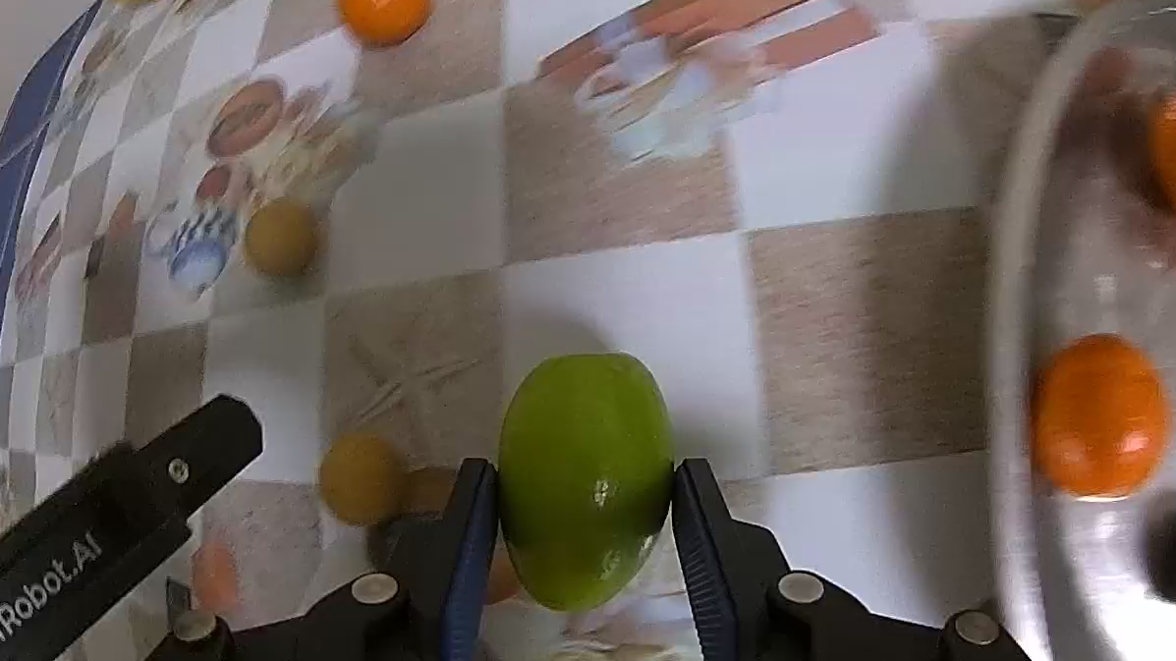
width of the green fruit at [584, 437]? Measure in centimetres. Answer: 3.1
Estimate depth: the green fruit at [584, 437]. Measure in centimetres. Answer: 10.3
